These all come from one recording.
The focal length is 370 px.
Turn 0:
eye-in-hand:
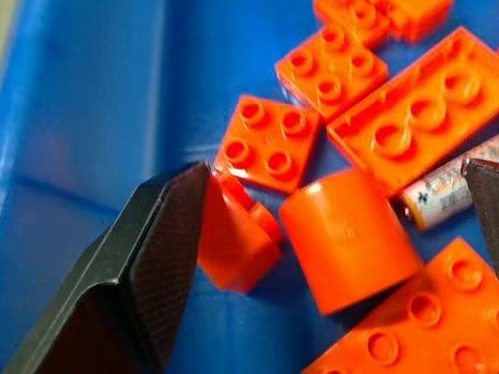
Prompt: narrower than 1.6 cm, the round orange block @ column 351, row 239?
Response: No.

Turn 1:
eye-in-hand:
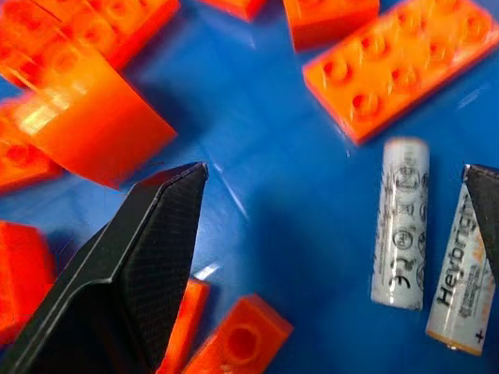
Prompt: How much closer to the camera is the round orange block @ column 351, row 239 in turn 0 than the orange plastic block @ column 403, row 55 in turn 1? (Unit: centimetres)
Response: 2.7 cm.

